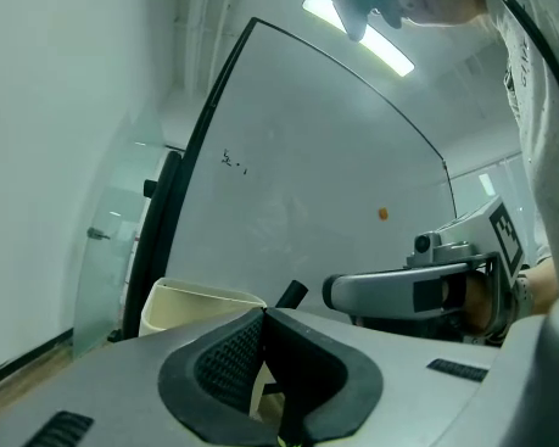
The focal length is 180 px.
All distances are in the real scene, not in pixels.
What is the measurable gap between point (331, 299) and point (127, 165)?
2.173 meters

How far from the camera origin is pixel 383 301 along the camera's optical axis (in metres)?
0.095

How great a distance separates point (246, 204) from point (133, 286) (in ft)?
0.644

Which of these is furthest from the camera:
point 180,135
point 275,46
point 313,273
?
point 180,135

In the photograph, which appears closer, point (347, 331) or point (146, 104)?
point (347, 331)

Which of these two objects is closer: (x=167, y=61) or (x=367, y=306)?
(x=367, y=306)

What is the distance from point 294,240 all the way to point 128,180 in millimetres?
2055

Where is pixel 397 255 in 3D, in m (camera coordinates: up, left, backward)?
(-0.084, -0.311, -0.443)

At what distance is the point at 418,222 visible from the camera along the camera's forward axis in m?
0.535

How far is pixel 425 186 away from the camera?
62.6cm

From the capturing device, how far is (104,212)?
4.007 feet

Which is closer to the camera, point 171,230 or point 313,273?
point 171,230

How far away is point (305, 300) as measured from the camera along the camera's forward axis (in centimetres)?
29.8

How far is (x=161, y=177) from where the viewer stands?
0.718 feet

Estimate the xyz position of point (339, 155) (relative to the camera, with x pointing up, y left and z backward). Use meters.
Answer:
(0.156, -0.139, -0.400)

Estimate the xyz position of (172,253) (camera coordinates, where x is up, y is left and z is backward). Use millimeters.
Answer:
(-42, 142, -220)

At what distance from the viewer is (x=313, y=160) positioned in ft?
1.182

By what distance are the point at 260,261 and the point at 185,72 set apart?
2.928m

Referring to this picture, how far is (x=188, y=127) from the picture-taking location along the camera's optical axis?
2095mm

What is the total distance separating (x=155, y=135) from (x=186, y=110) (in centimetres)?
62.2

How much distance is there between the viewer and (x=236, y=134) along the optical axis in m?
0.292

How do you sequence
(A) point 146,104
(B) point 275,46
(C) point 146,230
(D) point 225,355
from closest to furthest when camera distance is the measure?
(D) point 225,355
(C) point 146,230
(B) point 275,46
(A) point 146,104

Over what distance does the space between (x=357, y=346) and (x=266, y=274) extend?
0.218m
